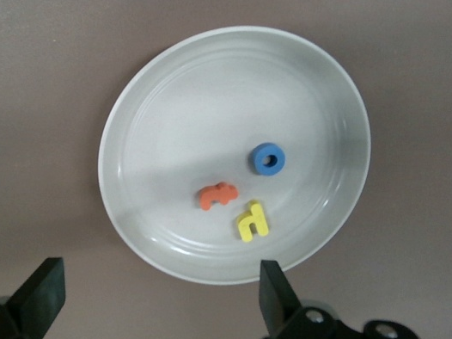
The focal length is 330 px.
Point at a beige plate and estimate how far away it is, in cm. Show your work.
Location: (167, 110)
Endpoints: (99, 155), (369, 155)
Size in pixels = 369 - 99 = 270 px
Actual size ≈ 19.5 cm
Distance = focal length * actual size / size in pixels = 330 * 19.5 / 270 = 23.8 cm
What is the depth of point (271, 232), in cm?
27.9
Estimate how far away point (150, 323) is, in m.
0.309
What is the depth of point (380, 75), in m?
0.251
